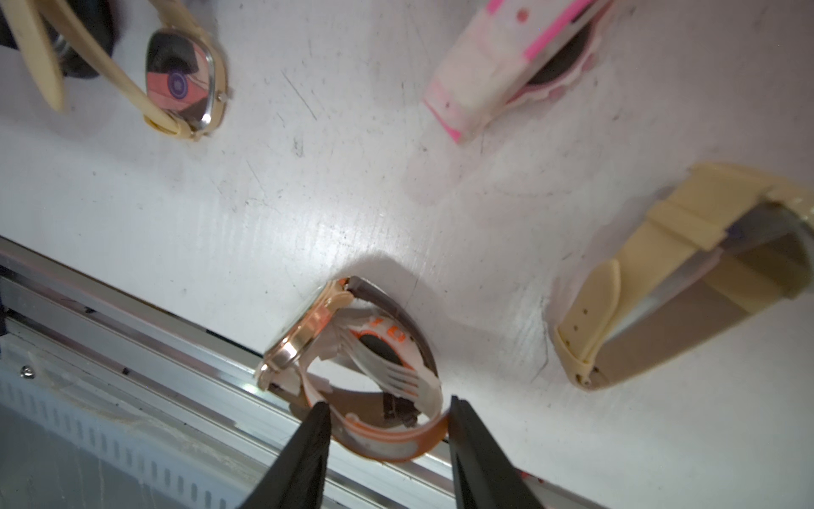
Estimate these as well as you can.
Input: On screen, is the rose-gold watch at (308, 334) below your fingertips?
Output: no
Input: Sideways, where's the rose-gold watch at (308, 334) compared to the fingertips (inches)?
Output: 1.3 left
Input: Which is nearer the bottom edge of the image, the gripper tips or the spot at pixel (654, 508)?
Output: the spot at pixel (654, 508)
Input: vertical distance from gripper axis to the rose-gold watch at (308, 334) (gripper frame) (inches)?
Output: 0.5 up
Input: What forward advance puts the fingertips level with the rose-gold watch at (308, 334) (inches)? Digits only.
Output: 0.9
